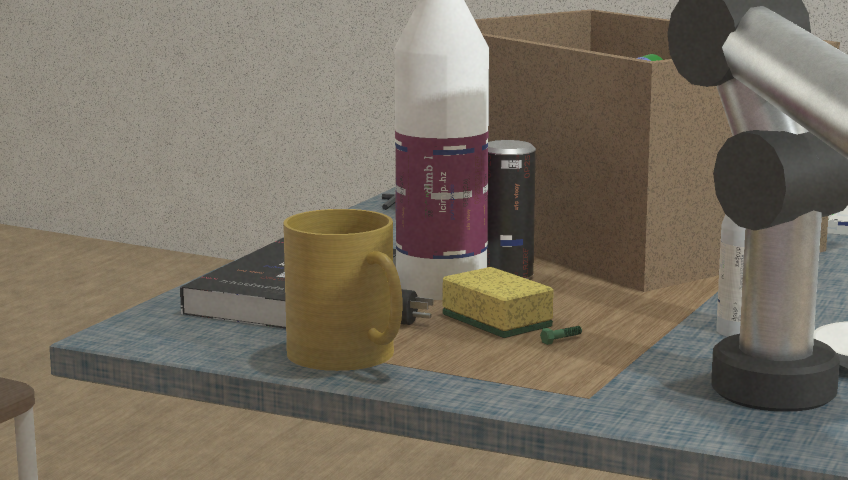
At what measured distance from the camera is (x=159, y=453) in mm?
3226

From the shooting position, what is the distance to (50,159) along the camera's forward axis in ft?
16.31

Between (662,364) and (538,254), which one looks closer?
(662,364)

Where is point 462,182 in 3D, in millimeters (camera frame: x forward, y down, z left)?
(1434, -53, -36)

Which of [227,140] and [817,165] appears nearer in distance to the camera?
[817,165]

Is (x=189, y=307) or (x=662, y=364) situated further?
(x=189, y=307)

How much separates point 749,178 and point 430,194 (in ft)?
1.21

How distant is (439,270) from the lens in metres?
1.45

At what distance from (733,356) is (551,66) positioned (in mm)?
454

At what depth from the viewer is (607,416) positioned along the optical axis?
1.17 metres

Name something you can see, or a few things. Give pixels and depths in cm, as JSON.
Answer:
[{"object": "mug", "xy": [340, 289], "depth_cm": 124.9}, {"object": "can", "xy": [511, 207], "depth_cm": 148.8}]

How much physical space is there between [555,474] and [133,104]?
219.2 cm

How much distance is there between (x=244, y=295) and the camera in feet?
4.55

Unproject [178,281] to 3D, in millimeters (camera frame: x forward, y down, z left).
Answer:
(4472, 120, 710)

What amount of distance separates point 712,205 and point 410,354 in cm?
38.2

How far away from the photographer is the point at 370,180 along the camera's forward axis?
4390mm

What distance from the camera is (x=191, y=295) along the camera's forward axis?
1.41 meters

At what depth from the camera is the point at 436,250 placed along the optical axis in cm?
144.7
